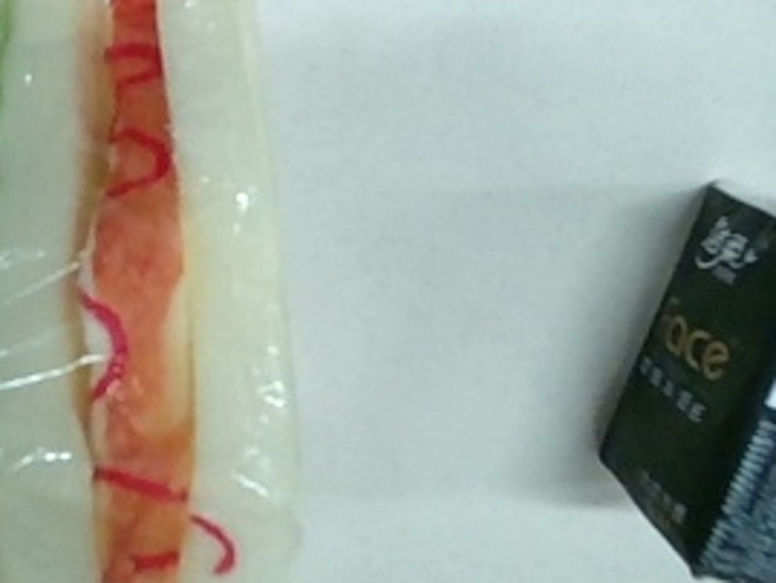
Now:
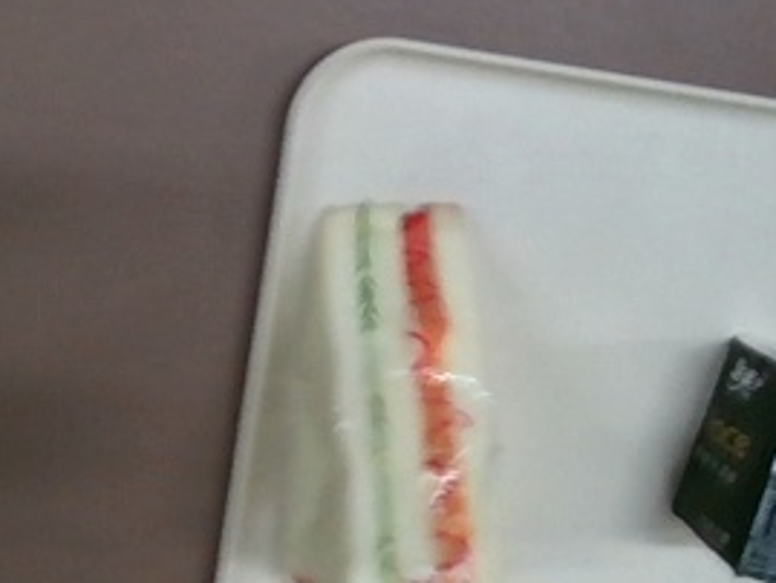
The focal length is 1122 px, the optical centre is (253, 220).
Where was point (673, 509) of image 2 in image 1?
[601, 456]
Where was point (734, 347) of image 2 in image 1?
[711, 200]
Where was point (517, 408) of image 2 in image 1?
[355, 292]
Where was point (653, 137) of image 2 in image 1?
out of view
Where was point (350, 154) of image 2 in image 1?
out of view
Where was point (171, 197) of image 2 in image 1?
out of view
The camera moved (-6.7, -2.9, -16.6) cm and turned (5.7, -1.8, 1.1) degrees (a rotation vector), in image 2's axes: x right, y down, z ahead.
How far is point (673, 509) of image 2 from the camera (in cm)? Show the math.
Same point in image 1: (601, 456)
Lens distortion: small
Without the rotation = (601, 456) rotated by (-5.7, 1.8, -1.1) degrees = (656, 571)
Parallax in y = 571 - 509 = 62 px
Pixels from centre = 571 - 220 = 351 px
Depth = (focal length * move down - pixels from centre * move ahead) / parallax = (1122 * (-2.9) - 351 * (-16.6)) / 62 = (-3253.8 - (-5826.6)) / 62 = 2572.8 / 62 = 41.5 cm
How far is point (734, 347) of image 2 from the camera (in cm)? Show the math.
Same point in image 1: (711, 200)
Lens distortion: small
Without the rotation = (711, 200) rotated by (-5.7, 1.8, -1.1) degrees = (755, 303)
Parallax in y = 303 - 347 = -44 px
Pixels from centre = 303 - 220 = 83 px
Depth = (focal length * move down - pixels from centre * move ahead) / parallax = (1122 * (-2.9) - 83 * (-16.6)) / (-44) = (-3253.8 - (-1377.8)) / (-44) = -1876 / (-44) = 42.6 cm
